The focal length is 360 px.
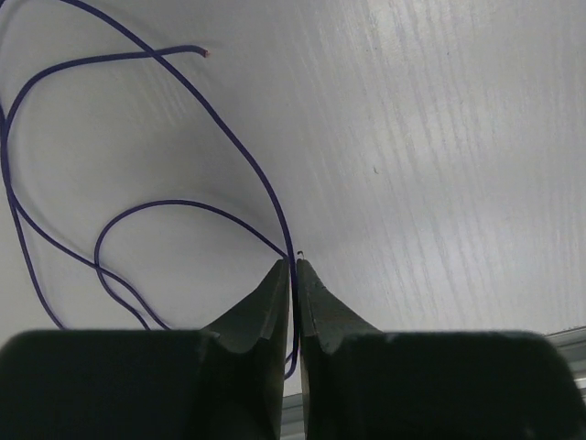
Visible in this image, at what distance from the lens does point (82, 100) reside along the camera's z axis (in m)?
0.132

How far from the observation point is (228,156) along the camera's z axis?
0.141 metres

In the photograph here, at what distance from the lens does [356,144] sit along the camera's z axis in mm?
138

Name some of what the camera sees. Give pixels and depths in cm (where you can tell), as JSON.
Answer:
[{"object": "single dark wire", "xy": [229, 151]}, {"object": "matte white counter", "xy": [440, 137], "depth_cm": 13.6}]

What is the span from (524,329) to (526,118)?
0.113 metres

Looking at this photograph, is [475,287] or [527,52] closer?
[527,52]

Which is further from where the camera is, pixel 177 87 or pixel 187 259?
pixel 187 259

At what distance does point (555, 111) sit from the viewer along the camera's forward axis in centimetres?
13.0

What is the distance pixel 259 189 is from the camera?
0.486 feet

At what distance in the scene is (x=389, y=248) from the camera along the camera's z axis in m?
0.161

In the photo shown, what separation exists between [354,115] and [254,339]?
0.306ft

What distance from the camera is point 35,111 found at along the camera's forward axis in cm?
13.5

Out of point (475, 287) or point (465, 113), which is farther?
point (475, 287)

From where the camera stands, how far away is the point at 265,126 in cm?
13.5

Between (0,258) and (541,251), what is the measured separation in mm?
252

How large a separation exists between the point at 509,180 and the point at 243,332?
125mm

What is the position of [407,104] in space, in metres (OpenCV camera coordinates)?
(0.041, -0.044, 0.130)

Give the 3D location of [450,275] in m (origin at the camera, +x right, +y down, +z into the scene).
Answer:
(0.073, 0.023, 0.168)
